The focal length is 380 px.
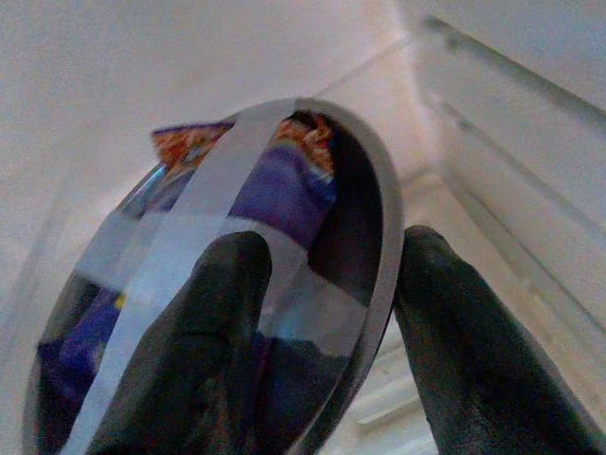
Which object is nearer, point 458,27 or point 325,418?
point 325,418

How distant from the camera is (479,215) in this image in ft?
0.862

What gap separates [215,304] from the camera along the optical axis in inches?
2.70

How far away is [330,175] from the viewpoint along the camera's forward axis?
0.131 m

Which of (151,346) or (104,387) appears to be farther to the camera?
(104,387)

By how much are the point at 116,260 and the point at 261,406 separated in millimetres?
92

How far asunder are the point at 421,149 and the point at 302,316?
0.194 metres

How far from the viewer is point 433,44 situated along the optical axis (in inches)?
7.34

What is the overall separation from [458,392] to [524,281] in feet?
0.715

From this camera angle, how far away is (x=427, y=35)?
0.615ft

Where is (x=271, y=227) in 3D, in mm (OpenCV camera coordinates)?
(-10, 1, 122)

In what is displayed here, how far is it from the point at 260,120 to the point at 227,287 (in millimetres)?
103

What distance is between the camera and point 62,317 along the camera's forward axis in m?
0.164

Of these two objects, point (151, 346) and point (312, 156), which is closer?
point (151, 346)

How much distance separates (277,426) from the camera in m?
0.093

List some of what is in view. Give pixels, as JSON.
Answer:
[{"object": "black bowl", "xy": [357, 210]}]

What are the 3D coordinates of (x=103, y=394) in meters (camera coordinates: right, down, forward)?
(-0.065, 0.056, 0.124)

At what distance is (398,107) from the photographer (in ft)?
0.774
